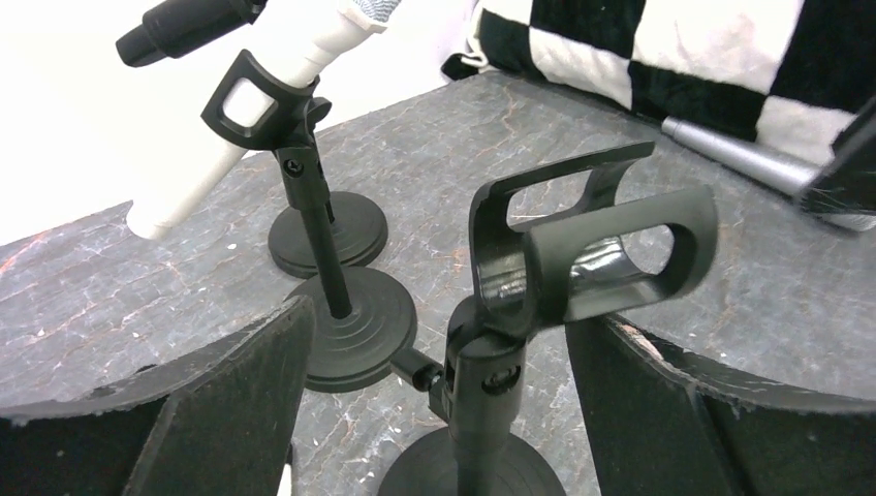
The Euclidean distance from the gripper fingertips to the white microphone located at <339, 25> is 124 mm.
